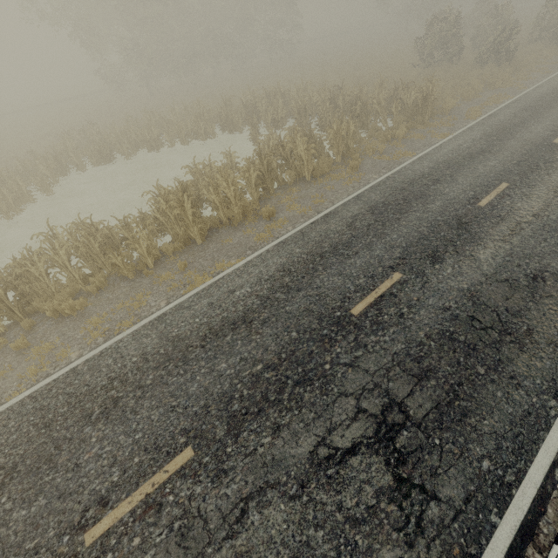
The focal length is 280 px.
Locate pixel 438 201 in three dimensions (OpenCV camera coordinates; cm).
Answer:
(516, -249, 900)

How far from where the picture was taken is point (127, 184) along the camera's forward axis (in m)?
16.8

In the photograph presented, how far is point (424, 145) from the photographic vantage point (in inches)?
509

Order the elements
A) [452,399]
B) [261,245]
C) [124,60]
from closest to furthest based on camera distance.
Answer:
[452,399]
[261,245]
[124,60]

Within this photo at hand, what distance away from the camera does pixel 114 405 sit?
5531 mm

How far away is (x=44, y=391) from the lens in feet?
20.0

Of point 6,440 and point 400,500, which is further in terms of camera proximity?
point 6,440

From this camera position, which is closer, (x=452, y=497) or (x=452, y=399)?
(x=452, y=497)

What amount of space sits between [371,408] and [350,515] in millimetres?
1536

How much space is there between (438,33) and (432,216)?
23.2m

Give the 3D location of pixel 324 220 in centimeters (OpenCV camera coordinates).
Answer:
(153, -197, 934)

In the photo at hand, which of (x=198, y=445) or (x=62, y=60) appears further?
(x=62, y=60)

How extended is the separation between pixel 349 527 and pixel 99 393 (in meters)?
5.19

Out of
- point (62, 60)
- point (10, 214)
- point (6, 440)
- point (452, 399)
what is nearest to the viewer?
point (452, 399)

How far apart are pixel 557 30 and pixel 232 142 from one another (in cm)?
2787

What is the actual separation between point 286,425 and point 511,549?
10.5 feet

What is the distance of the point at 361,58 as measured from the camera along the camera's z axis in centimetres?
3195

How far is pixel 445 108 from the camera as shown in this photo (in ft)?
50.0

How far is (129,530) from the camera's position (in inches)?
160

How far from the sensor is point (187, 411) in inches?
206

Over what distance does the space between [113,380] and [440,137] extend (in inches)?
623
